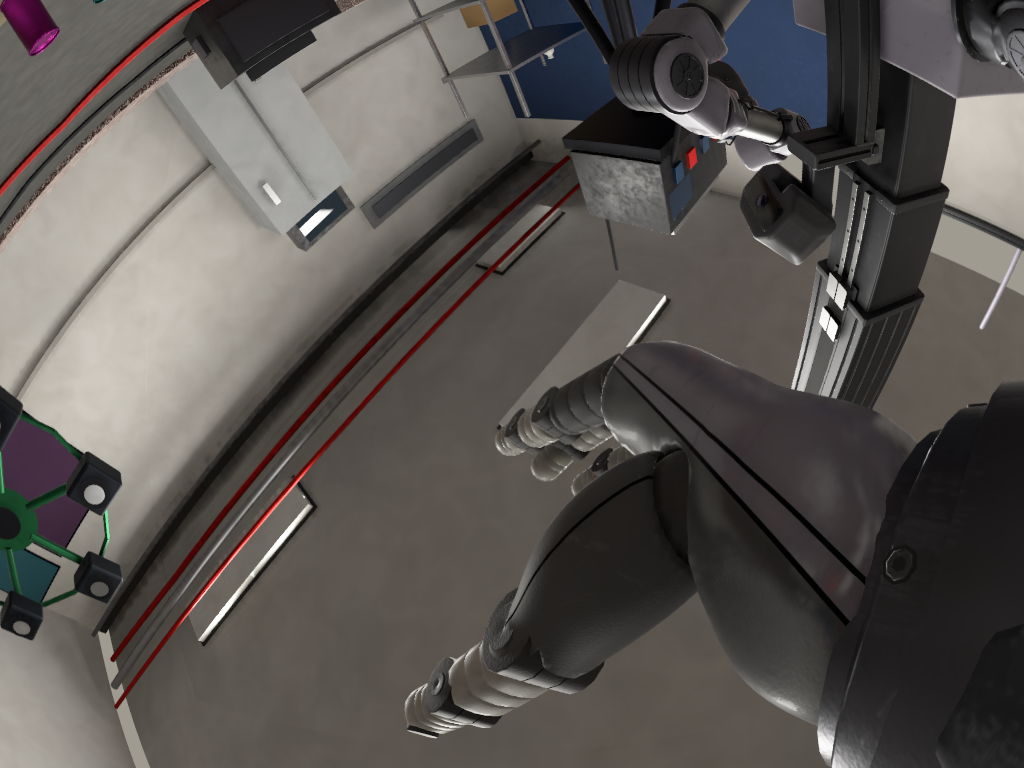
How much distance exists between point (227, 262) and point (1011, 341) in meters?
6.795

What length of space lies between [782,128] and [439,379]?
3.606m

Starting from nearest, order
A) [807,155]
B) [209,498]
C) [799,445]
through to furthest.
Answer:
[799,445], [807,155], [209,498]

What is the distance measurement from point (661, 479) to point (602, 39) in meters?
1.884

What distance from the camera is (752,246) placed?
3.638 metres

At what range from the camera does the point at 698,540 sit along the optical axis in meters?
0.062

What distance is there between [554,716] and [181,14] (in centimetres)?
343.8

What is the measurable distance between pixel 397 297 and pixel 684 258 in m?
2.976

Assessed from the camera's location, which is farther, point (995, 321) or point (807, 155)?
point (995, 321)

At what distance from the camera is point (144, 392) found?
3.416 m

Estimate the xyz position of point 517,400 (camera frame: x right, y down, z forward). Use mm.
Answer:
(42, 126, 3564)

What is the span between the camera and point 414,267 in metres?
5.142

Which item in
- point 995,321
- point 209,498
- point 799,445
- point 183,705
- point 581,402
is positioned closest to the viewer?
point 799,445

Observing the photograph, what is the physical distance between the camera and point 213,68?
1.152m

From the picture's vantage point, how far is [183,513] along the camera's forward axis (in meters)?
4.052

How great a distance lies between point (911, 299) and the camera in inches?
22.48

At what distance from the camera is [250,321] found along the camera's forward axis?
4017 millimetres

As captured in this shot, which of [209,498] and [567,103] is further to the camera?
[567,103]

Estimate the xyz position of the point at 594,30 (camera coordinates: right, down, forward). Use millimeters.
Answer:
(308, -1320, 1376)

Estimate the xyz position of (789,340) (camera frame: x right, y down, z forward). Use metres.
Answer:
(2.046, -0.321, 3.015)

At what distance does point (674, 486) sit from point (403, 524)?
11.320 ft

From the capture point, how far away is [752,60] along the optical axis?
109.82 inches

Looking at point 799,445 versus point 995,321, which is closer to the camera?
point 799,445
